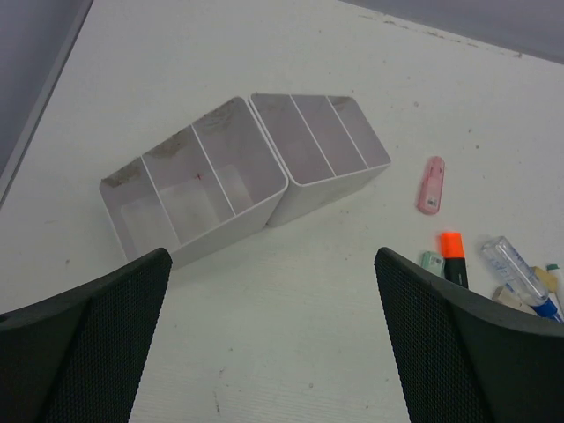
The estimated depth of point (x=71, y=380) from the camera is 8 centimetres.
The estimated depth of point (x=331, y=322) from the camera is 38 centimetres.
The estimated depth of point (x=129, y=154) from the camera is 40 centimetres.
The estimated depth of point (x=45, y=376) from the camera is 7 centimetres.
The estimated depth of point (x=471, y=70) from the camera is 54 centimetres.
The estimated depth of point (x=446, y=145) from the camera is 49 centimetres.
